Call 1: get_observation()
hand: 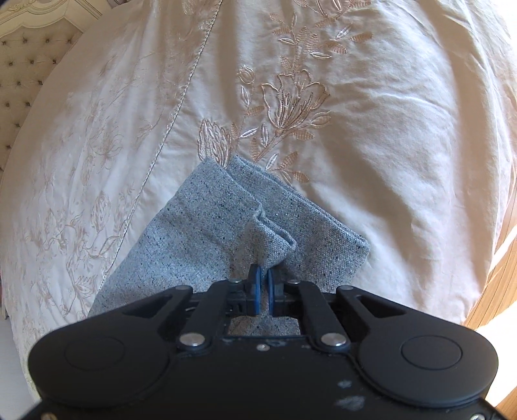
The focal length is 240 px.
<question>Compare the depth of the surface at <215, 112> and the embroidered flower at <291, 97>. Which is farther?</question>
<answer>The surface at <215, 112>.</answer>
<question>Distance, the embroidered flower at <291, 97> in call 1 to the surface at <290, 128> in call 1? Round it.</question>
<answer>1 in.</answer>
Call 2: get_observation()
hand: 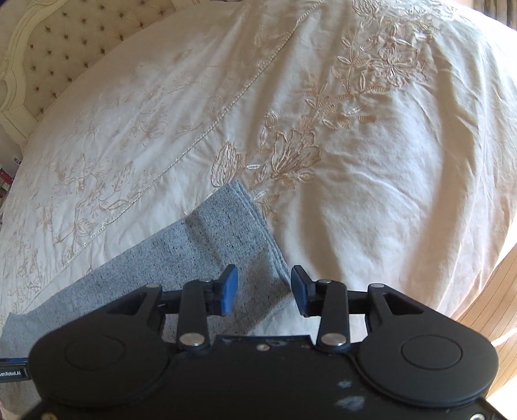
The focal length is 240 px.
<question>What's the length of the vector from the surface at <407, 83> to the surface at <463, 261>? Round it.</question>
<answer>7 in.</answer>
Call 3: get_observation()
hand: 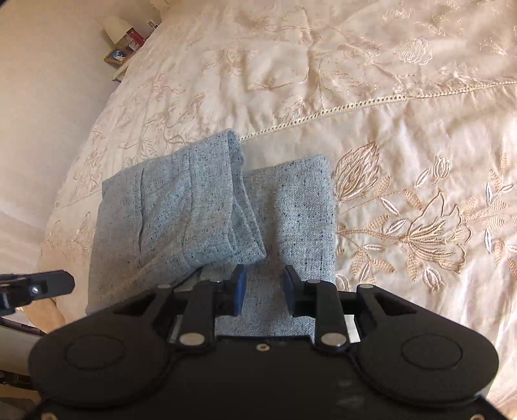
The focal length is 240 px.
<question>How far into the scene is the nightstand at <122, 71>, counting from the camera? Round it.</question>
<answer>56 in.</answer>
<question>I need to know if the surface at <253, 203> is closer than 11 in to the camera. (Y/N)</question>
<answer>Y.</answer>
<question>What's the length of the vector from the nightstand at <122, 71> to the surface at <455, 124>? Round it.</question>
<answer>84 in.</answer>
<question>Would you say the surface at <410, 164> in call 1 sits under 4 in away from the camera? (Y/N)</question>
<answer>N.</answer>
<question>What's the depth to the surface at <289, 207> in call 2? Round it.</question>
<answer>9 in.</answer>
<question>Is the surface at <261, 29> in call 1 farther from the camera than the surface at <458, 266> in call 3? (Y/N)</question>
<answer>Y.</answer>
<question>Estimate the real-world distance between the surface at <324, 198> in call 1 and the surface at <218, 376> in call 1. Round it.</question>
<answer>6 in.</answer>
